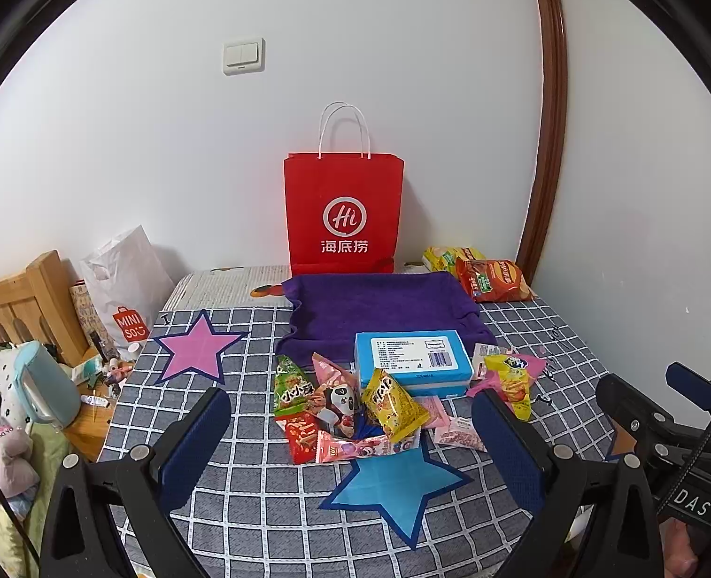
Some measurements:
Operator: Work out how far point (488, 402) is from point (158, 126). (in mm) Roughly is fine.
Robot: 752mm.
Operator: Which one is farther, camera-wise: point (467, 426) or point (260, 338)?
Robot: Point (260, 338).
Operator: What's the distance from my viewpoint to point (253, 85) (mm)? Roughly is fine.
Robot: 478mm.
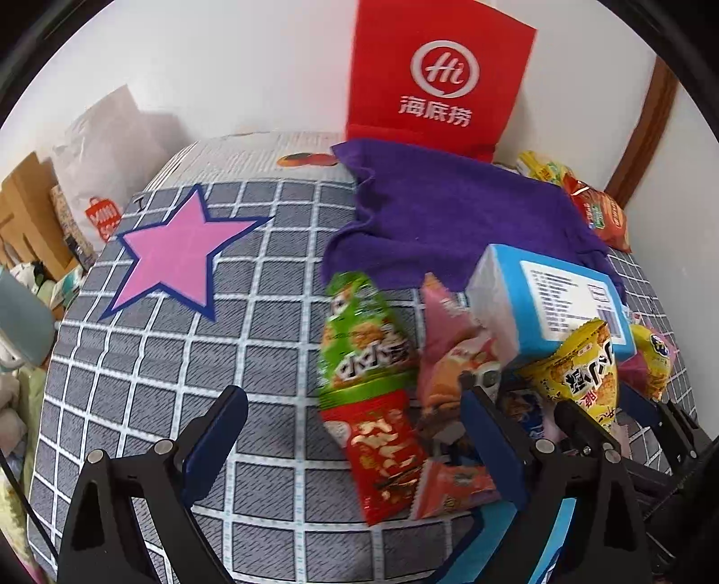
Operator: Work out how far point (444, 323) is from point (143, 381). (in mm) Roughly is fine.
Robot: 204mm.
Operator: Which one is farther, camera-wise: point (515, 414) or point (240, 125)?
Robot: Point (240, 125).
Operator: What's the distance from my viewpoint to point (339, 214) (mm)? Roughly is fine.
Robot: 262mm.
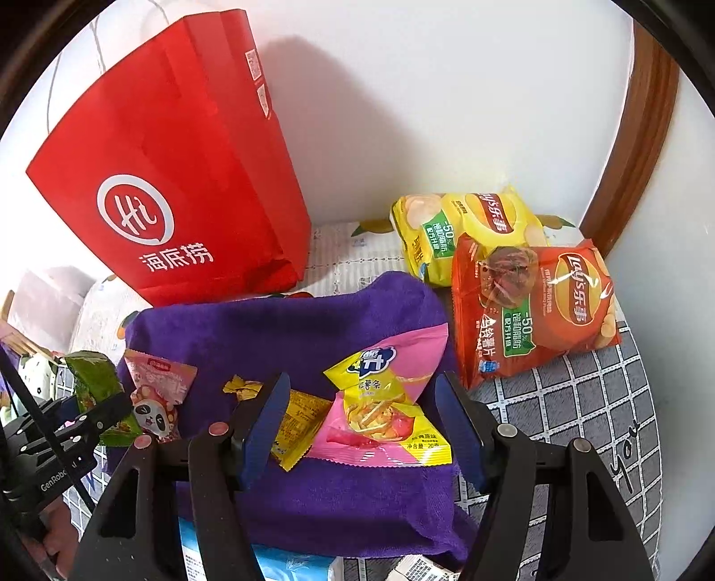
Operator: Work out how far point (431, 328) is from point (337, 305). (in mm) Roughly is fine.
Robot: 83mm.
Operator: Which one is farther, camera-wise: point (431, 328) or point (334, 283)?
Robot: Point (334, 283).
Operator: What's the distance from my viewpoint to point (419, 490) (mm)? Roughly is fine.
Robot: 168mm.
